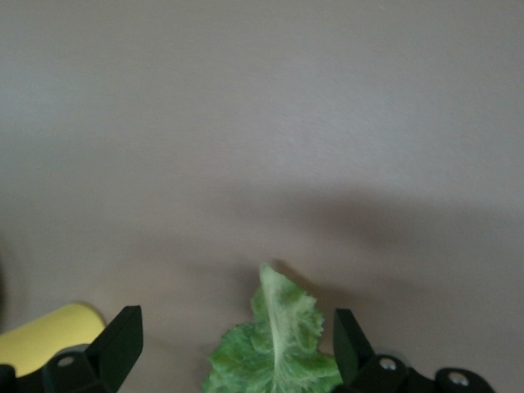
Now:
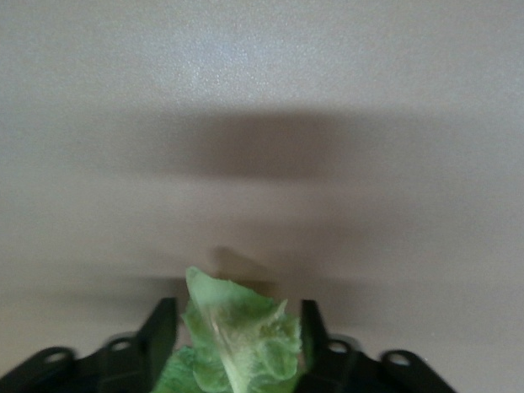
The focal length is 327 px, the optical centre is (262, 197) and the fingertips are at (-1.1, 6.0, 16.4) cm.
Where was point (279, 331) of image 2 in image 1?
[308, 318]
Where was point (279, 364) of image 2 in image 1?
[305, 341]
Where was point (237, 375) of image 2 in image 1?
[279, 343]
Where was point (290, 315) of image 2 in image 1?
[316, 309]
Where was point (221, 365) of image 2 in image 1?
[270, 335]
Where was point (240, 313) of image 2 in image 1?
[286, 296]
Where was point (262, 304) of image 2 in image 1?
[300, 296]
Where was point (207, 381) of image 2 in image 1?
[259, 344]
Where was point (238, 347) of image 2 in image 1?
[282, 319]
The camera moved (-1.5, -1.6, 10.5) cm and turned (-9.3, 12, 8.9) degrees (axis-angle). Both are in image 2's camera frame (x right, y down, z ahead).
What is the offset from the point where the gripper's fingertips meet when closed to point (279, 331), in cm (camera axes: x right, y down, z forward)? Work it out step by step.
In image 1: (308, 318)
Lens distortion: small
Corrected for the turn = (308, 318) rotated by (9.3, -12, -8.9) degrees = (252, 257)
Shift in y = 257 - 331 = -74 px
Pixels from centre = 257 - 197 = 60 px
Depth = (focal length · move down - pixels from centre · move ahead) / shift = (327 · (-1.6) - 60 · 10.5) / (-74) = (-523.2 - 630) / (-74) = -1153.2 / (-74) = 15.6 cm
Right of the camera = (x - centre x) · depth / focal length = (279 - 262) · 15.6 / 327 = 0.8 cm
Down from the camera = (y - centre y) · depth / focal length = (331 - 197) · 15.6 / 327 = 6.4 cm
From the fingertips = (right, down, depth) - fingertips = (0.8, 6.4, 15.6) - (-1.1, 6.0, 16.4) = (1.9, 0.4, -0.8) cm
Between the fingers? yes
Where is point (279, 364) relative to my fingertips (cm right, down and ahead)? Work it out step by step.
In image 1: (305, 341)
Lens distortion: small
Corrected for the turn = (305, 341) rotated by (9.3, -12, -8.9) degrees = (252, 278)
Shift in y = 278 - 364 = -86 px
Pixels from centre = 278 - 197 = 81 px
Depth = (focal length · move down - pixels from centre · move ahead) / shift = (327 · (-1.6) - 81 · 10.5) / (-86) = (-523.2 - 850.5) / (-86) = -1373.7 / (-86) = 16.0 cm
Right of the camera = (x - centre x) · depth / focal length = (279 - 262) · 16.0 / 327 = 0.8 cm
Down from the camera = (y - centre y) · depth / focal length = (364 - 197) · 16.0 / 327 = 8.2 cm
From the fingertips = (right, down, depth) - fingertips = (0.8, 8.2, 16.0) - (-1.1, 6.0, 16.4) = (1.9, 2.2, -0.4) cm
Between the fingers? no
